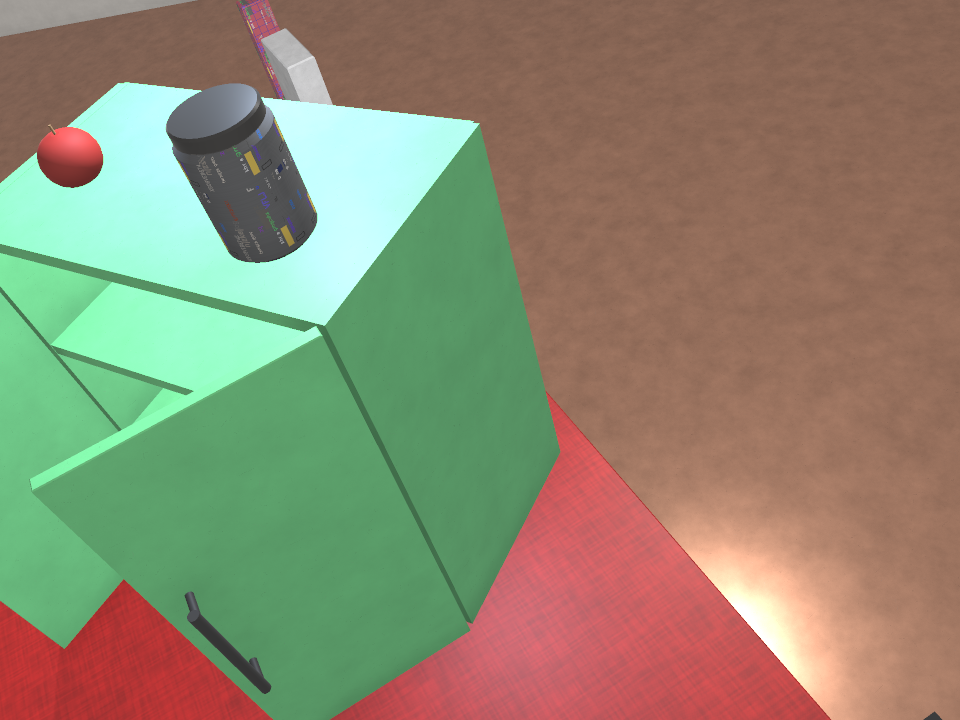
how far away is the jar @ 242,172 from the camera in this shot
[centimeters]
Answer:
68.5 centimeters
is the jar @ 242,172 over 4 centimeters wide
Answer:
Yep
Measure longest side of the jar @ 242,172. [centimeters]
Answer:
14.4 centimeters
